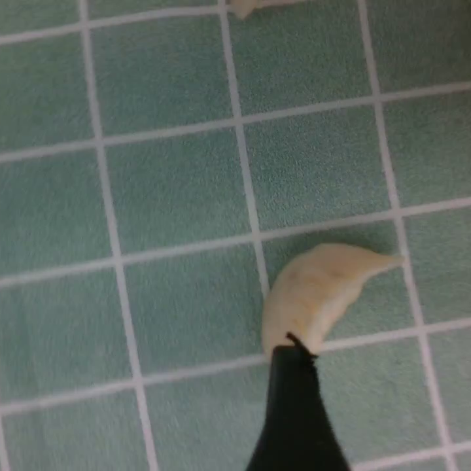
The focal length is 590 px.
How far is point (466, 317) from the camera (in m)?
0.197
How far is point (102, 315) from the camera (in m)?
0.198
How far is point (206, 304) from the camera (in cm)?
19.8
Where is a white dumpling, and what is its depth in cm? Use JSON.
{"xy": [318, 285], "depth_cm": 18.8}
